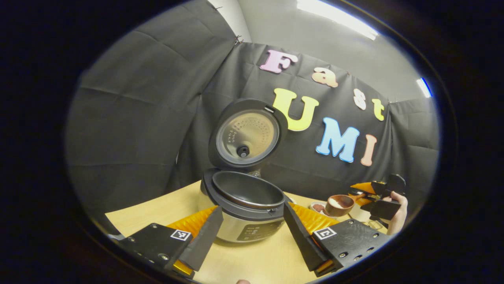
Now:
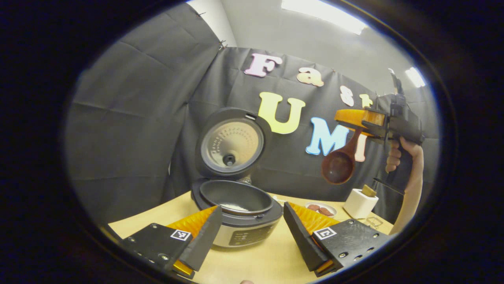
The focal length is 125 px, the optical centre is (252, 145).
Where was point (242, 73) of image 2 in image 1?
[257, 68]
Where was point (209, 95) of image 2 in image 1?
[224, 87]
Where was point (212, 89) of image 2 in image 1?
[227, 82]
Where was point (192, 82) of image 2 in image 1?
[207, 74]
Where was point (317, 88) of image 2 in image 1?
[331, 89]
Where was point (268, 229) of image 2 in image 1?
[278, 224]
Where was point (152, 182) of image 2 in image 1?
[159, 171]
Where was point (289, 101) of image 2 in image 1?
[303, 99]
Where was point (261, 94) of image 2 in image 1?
[276, 90]
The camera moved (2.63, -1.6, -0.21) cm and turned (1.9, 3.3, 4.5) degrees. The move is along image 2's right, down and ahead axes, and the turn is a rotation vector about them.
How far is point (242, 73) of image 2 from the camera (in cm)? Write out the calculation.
Same point in image 1: (257, 68)
Lens distortion: too large to triangulate
Depth by eye ≈ 96.1 cm
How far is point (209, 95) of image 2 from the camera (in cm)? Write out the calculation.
Same point in image 1: (224, 87)
Lens distortion: too large to triangulate
Depth by eye ≈ 90.5 cm
